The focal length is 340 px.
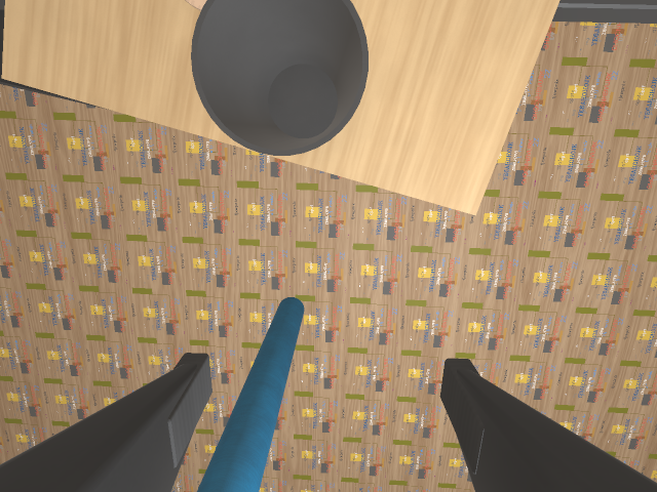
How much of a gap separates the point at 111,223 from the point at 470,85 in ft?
3.943

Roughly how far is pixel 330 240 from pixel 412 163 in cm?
83.7

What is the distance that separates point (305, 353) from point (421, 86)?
1088 mm

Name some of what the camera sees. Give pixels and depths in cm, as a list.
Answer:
- cup (279, 71): 26.7 cm

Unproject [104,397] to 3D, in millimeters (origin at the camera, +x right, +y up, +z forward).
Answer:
(-852, -575, 1293)

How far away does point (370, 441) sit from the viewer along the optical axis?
1.297 metres

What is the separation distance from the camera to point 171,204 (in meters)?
1.110

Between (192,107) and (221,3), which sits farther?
(192,107)

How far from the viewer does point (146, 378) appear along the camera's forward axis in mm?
1268

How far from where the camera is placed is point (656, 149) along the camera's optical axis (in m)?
1.018

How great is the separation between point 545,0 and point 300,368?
3.916 ft

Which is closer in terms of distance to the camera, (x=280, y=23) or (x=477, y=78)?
(x=280, y=23)

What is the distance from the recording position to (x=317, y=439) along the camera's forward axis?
1303 mm

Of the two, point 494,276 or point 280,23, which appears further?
point 494,276

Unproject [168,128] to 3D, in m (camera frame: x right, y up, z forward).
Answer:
(-0.495, 0.364, 1.055)

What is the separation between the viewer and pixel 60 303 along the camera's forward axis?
1208 millimetres

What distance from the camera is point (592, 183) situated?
104.8cm

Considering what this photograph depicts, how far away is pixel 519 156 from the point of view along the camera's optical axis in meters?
1.037
